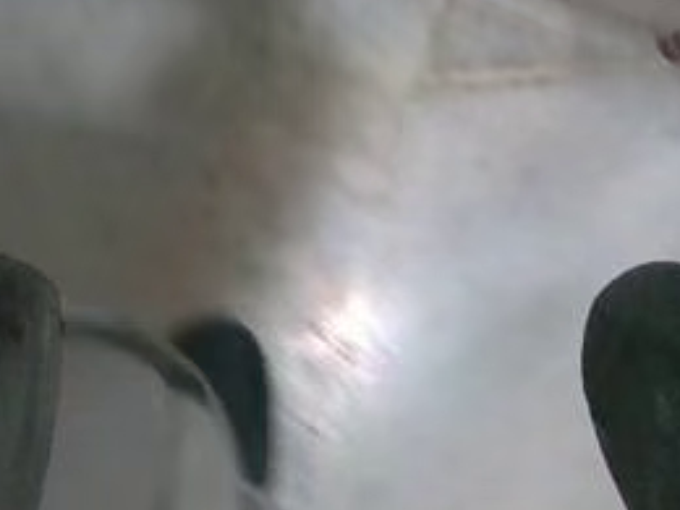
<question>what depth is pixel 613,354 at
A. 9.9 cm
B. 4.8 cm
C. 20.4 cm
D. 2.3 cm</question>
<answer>A.</answer>
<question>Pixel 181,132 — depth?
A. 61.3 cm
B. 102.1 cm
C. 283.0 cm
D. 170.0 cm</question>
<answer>A.</answer>
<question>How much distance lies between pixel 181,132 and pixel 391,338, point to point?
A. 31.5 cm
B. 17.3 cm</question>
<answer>B.</answer>
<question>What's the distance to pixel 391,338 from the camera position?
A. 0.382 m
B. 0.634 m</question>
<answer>B.</answer>
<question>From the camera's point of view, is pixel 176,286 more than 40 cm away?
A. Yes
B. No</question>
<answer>A.</answer>
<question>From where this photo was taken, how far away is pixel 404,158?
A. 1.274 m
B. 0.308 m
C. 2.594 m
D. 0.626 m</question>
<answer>D.</answer>
